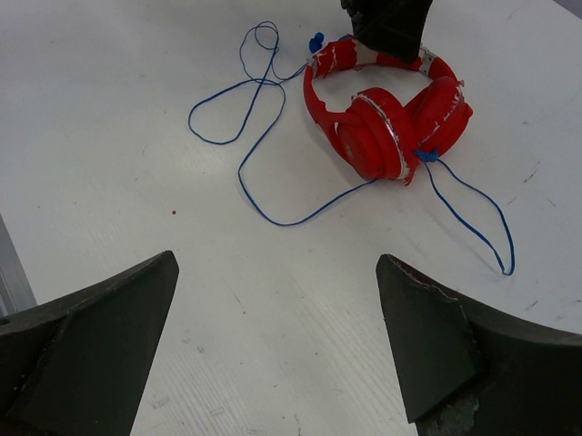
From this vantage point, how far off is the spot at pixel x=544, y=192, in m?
0.357 m
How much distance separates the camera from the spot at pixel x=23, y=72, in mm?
439 mm
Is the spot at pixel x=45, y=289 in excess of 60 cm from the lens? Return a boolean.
False
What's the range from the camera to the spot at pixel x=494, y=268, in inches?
12.9 in
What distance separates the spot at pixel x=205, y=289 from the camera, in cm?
32.9 cm
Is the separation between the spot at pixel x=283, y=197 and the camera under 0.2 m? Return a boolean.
False
